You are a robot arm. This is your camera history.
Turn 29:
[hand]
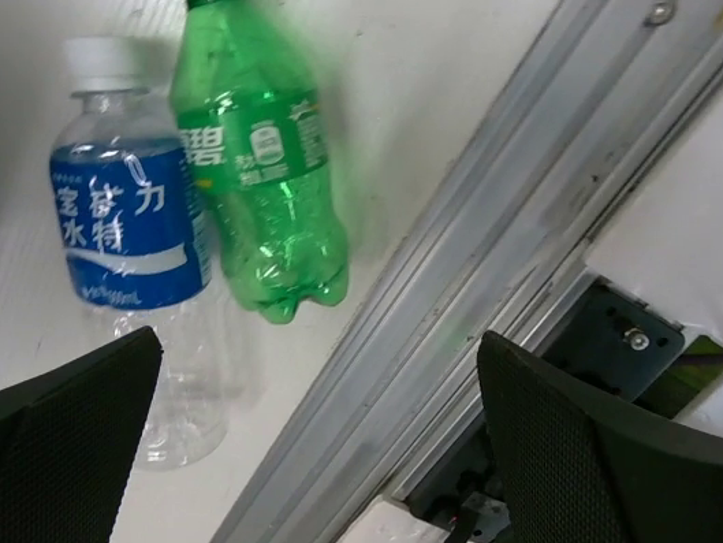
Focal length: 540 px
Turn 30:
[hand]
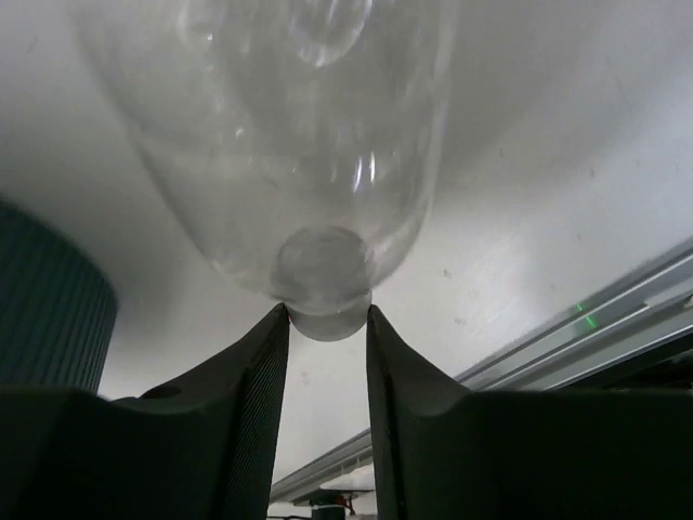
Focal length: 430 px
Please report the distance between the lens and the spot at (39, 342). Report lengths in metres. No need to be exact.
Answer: 0.16 metres
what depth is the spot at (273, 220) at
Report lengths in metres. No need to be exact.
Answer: 0.17 metres
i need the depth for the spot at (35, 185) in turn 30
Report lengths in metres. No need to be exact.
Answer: 0.15 metres
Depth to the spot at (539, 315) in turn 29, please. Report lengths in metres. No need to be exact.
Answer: 0.33 metres
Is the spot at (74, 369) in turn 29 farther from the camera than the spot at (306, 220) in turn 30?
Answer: no
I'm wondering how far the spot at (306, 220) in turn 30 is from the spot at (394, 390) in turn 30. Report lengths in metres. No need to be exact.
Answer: 0.10 metres
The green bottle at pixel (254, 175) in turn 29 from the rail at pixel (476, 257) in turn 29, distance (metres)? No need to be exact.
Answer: 0.15 metres
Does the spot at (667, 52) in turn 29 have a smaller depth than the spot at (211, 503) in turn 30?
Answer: no
